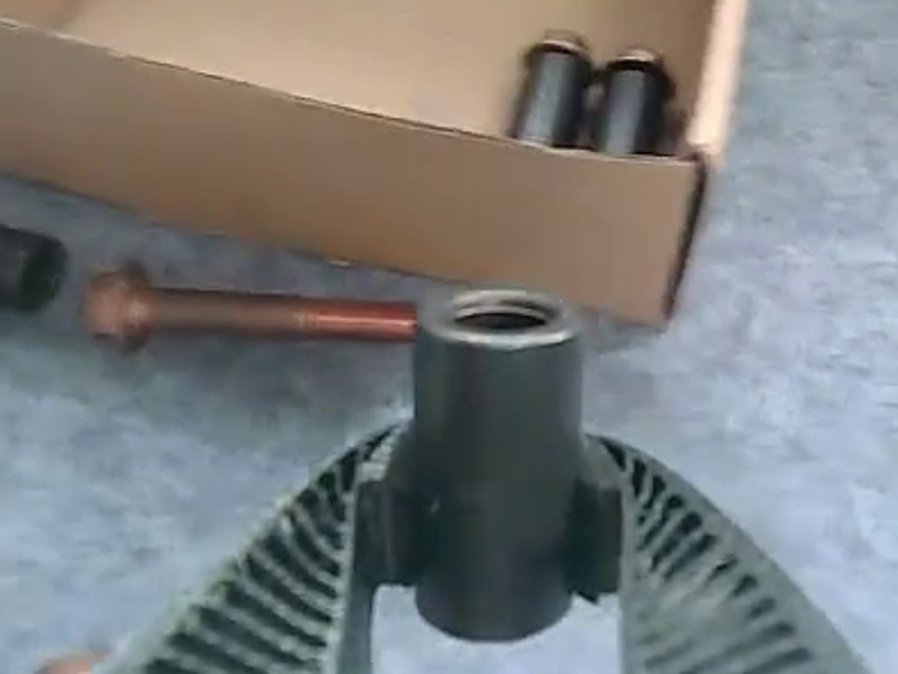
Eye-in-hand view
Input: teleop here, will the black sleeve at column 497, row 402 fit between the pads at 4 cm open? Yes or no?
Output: Yes
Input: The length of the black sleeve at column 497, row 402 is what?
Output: 3.9 cm
